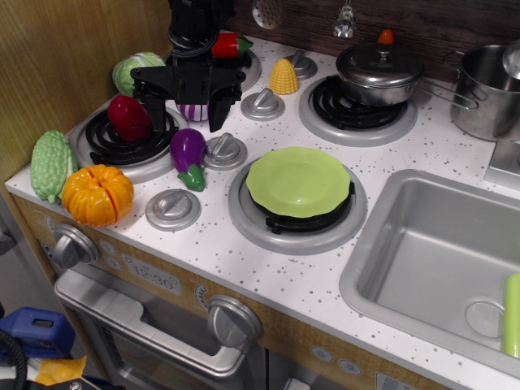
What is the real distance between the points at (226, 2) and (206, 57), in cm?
4.5
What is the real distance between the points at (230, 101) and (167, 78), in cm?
6.1
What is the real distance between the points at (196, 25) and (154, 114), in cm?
10.3
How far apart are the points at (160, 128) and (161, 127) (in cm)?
0.1
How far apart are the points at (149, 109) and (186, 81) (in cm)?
6.4
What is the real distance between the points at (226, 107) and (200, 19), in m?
0.100
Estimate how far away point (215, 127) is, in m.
0.487
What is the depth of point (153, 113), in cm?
45.7
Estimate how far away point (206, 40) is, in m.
0.404
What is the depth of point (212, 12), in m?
0.376
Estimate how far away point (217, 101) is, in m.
0.457
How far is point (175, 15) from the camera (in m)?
0.389
